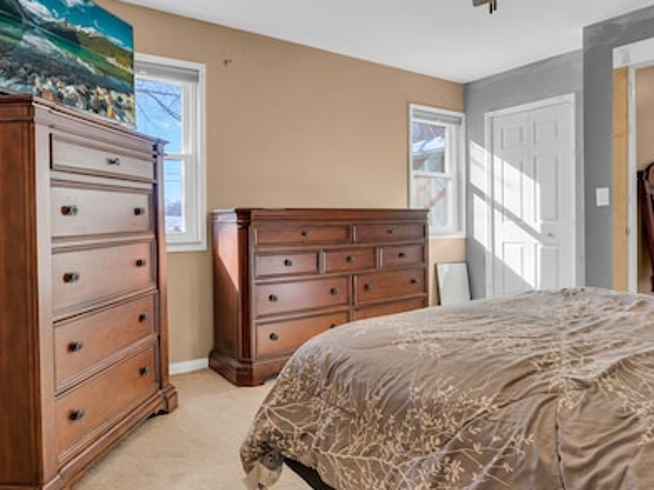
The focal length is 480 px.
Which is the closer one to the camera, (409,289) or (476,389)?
(476,389)

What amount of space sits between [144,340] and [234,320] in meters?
0.76

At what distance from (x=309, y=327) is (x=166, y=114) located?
1780 mm

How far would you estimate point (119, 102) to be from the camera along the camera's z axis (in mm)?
2519

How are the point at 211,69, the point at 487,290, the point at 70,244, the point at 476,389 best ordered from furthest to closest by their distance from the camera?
1. the point at 487,290
2. the point at 211,69
3. the point at 70,244
4. the point at 476,389

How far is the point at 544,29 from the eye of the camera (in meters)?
3.45

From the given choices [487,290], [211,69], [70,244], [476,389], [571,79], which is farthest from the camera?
[487,290]

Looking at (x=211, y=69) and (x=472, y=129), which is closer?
(x=211, y=69)

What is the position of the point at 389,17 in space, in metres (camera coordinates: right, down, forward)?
(0.44, -1.58, 3.24)

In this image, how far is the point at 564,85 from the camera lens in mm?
4010

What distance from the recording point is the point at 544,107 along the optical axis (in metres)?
4.18

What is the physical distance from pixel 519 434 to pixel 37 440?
1.59 m

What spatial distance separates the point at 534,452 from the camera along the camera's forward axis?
89 centimetres

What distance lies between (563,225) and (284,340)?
2.63 meters

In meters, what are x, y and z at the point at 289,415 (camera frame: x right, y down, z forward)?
(-0.11, 0.50, 1.45)

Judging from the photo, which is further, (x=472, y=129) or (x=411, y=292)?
(x=472, y=129)

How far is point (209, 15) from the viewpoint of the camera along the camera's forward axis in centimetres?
321

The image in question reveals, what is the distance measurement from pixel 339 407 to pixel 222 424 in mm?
1438

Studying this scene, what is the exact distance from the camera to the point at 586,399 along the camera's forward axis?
92 cm

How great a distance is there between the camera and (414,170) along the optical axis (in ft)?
15.4

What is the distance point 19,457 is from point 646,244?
4063 millimetres

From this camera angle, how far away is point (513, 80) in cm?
442

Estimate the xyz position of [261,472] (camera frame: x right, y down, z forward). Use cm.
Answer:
(-20, 69, 153)
